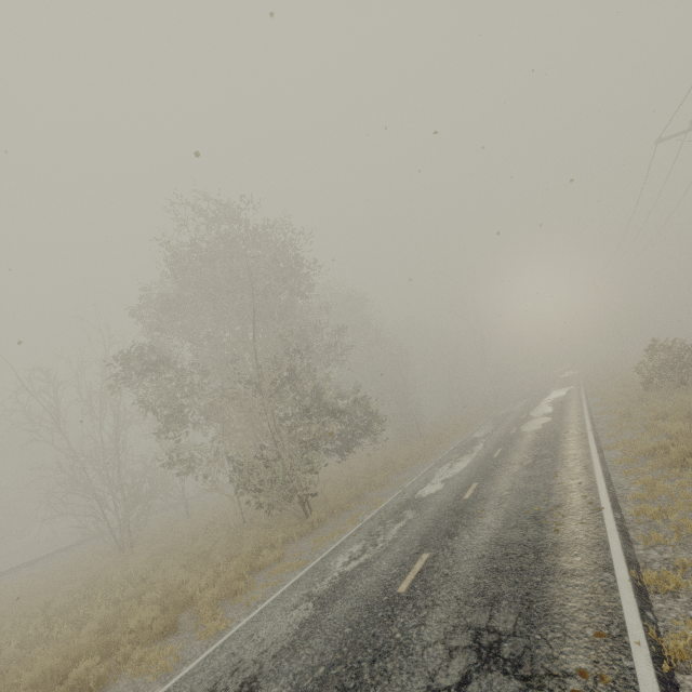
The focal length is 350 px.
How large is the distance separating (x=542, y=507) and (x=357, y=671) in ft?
19.7

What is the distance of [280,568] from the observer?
10.5 meters

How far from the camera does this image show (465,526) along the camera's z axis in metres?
8.82

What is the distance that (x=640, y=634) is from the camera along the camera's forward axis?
14.1 ft

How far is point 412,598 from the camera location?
636cm

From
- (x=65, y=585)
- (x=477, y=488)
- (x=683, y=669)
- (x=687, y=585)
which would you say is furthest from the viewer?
(x=65, y=585)

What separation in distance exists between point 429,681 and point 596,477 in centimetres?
792

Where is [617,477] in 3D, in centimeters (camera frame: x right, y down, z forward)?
(748, 362, 952)

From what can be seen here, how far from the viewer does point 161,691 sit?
20.2 ft

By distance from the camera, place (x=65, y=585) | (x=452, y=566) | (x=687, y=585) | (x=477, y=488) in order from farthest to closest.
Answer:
(x=65, y=585) > (x=477, y=488) > (x=452, y=566) > (x=687, y=585)

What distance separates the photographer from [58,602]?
12930 mm

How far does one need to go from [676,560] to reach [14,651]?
16.3m

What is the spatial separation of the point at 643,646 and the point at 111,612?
13009mm

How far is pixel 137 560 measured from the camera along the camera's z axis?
16.0 meters

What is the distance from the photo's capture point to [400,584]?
697 cm

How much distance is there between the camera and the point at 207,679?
19.6 ft

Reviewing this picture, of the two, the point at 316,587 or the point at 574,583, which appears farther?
the point at 316,587

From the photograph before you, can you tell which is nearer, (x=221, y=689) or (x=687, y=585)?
(x=687, y=585)

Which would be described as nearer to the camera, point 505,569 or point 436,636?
point 436,636

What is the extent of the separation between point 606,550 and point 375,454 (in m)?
22.6

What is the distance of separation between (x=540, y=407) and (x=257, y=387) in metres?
21.6

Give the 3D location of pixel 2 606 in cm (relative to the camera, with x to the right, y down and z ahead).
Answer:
(-1623, 1230, 1636)
